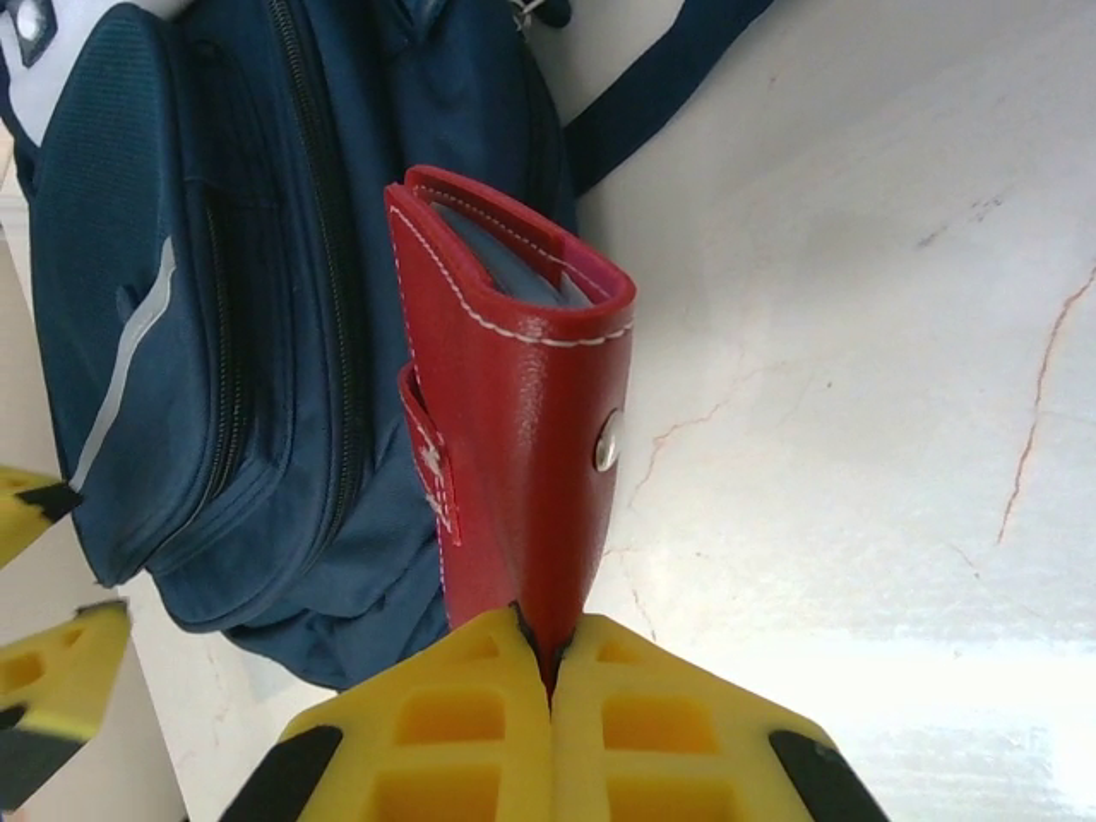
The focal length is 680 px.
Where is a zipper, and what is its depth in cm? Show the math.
Pixel: (310, 101)
Endpoints: (306, 65), (354, 498)
Span in the image = sqrt((354 - 306)^2 + (498 - 65)^2) = 436 px
Actual span ≈ 12.1 cm
Distance from the camera = focal length * actual span / span in the image = 680 * 12.1 / 436 = 18.9 cm
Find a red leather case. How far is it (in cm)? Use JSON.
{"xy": [511, 384], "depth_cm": 6.8}
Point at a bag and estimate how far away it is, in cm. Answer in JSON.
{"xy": [208, 158], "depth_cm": 17.5}
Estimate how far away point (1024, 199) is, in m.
0.16
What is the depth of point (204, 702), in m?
0.59
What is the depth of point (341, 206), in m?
0.18
